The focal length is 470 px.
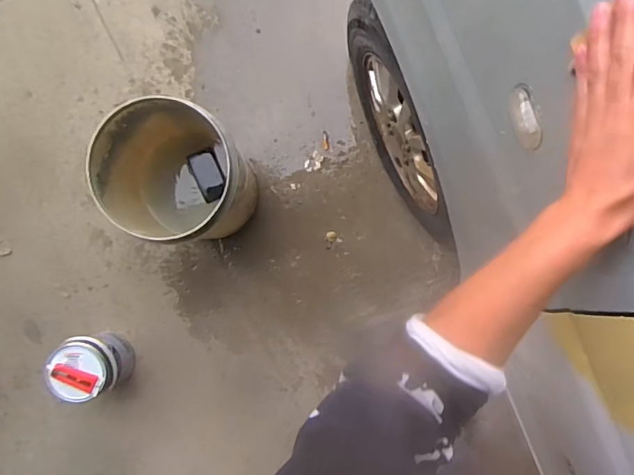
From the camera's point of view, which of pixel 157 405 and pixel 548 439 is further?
pixel 157 405

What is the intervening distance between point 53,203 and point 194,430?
766mm

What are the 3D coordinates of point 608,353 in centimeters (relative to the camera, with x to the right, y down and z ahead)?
(29.8, 11.8, 43.5)

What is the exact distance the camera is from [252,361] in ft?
4.68

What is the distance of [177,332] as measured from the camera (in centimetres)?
141.9

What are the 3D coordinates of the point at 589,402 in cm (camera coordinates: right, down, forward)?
(31.3, 19.0, 48.8)

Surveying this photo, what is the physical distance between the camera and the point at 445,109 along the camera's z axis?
61.3 centimetres

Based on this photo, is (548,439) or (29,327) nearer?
(548,439)

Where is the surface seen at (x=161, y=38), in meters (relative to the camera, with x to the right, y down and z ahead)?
(-0.433, -0.560, 1.452)

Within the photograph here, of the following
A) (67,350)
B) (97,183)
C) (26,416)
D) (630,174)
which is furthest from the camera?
(26,416)

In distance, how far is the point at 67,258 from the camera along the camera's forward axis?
141.8 cm

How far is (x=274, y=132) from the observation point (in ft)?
4.59

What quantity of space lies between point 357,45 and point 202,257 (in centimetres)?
72.7

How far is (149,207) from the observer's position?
123.0cm

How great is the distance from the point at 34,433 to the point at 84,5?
1216 millimetres

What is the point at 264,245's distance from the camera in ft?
4.58

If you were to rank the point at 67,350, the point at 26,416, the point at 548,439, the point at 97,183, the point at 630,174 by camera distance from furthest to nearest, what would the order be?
the point at 26,416 > the point at 67,350 > the point at 97,183 > the point at 548,439 > the point at 630,174

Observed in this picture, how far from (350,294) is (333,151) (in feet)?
1.38

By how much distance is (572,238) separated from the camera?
1.060 ft

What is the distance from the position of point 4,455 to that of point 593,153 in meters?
1.68

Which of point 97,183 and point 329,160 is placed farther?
point 329,160

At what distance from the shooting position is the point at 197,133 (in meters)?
1.24

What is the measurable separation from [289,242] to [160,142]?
427 millimetres
